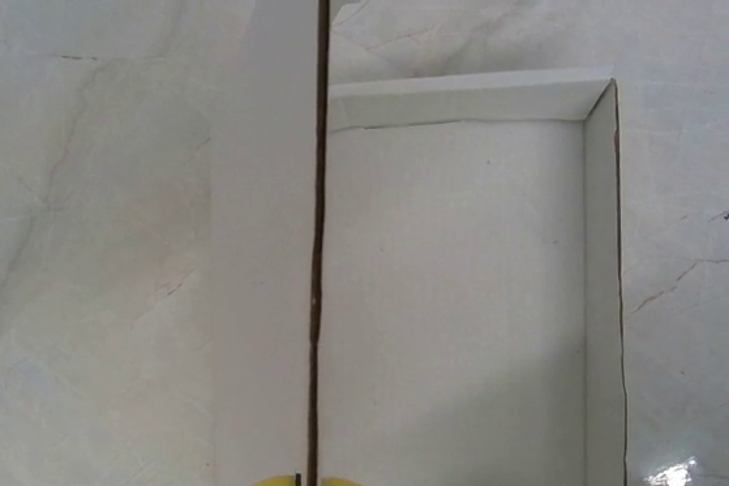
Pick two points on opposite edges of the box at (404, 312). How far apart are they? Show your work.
True span ≈ 16.3 cm
Edges: (215, 312), (620, 312)
Span in pixels = 620 - 215 = 405 px
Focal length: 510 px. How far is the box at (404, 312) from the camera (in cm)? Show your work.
Depth = focal length * true span / span in pixels = 510 * 16.3 / 405 = 20.5 cm
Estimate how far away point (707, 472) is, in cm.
19.4
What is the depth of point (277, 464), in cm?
22.2
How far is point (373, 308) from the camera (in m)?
0.212
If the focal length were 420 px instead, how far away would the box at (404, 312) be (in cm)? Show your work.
Depth = focal length * true span / span in pixels = 420 * 16.3 / 405 = 16.9 cm
